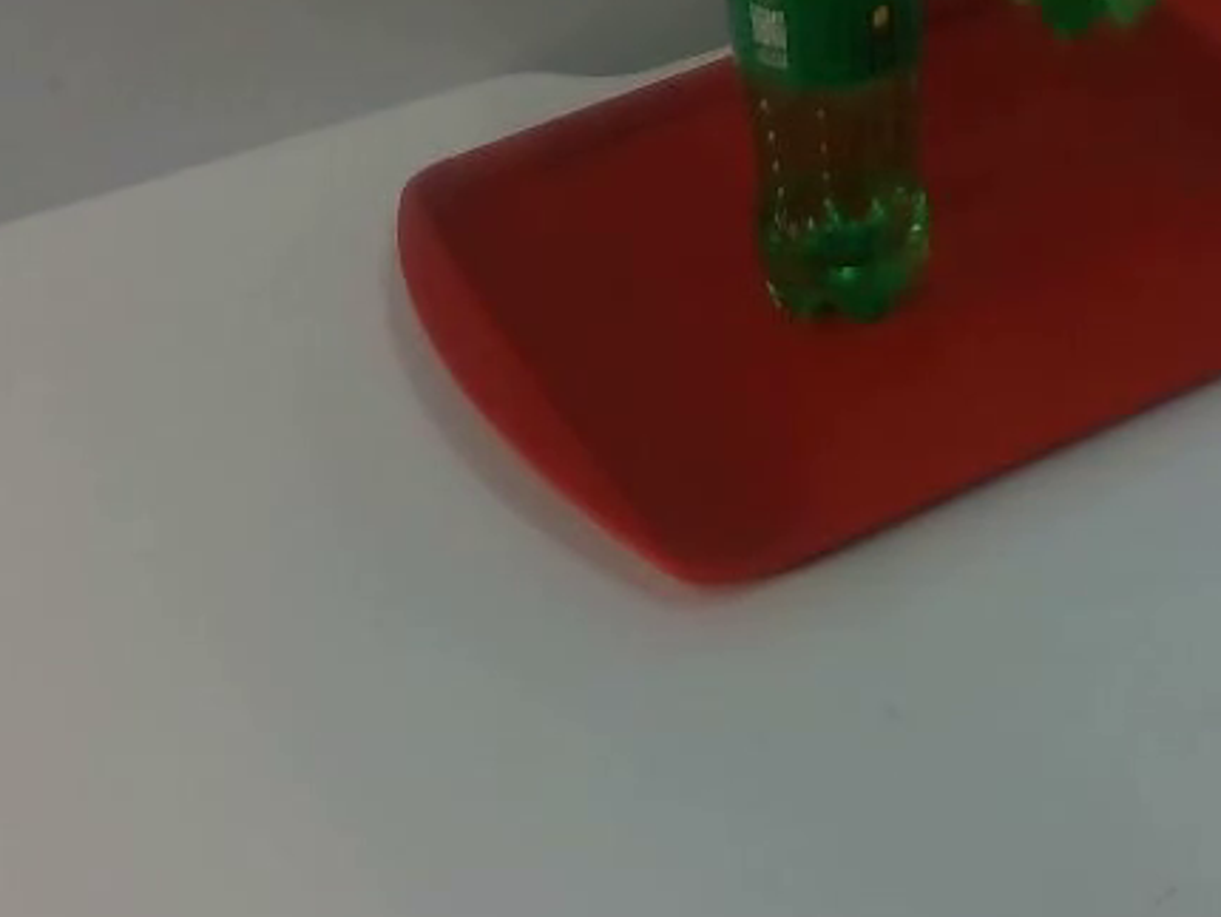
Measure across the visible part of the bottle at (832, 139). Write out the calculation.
Real size ≈ 5.3 cm
Endpoints: (752, 141), (914, 137)
Size in pixels = sqrt((914 - 752)^2 + (141 - 137)^2) = 162 px
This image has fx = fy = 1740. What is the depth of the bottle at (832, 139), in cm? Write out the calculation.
Depth = focal length * real size / size in pixels = 1740 * 5.3 / 162 = 56.9 cm
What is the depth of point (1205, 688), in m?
0.507
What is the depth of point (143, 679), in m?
0.531
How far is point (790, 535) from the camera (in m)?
0.549
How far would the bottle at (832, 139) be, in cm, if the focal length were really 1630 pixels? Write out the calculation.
Depth = focal length * real size / size in pixels = 1630 * 5.3 / 162 = 53.3 cm
